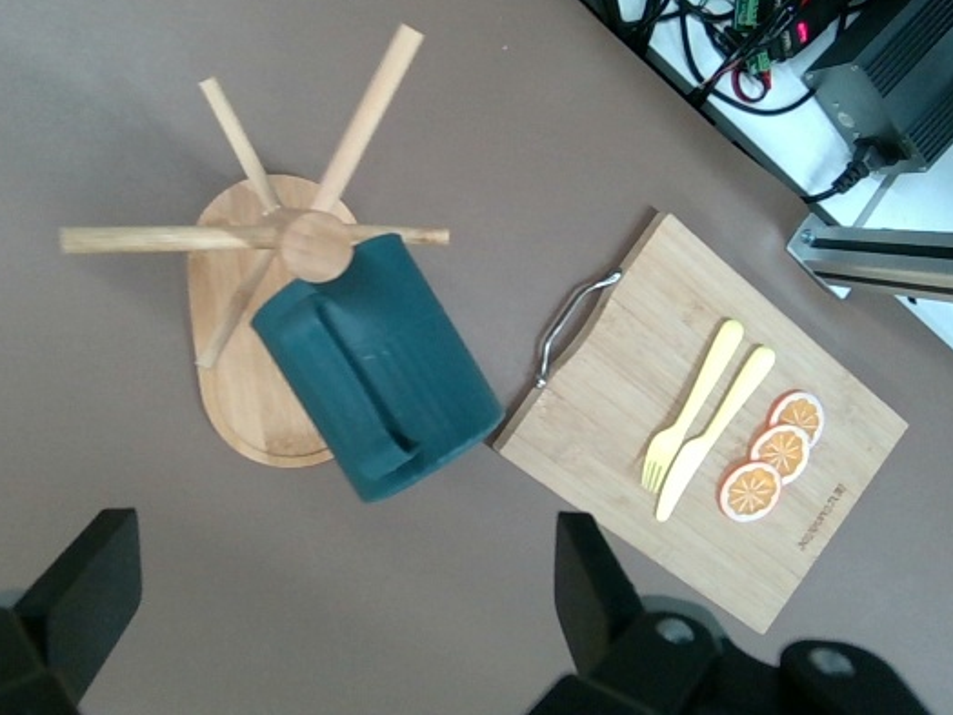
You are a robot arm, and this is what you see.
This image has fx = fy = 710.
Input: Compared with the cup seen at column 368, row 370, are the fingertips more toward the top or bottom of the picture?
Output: bottom
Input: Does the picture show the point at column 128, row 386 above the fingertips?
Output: yes
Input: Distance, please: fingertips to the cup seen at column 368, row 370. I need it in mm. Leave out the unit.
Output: 120
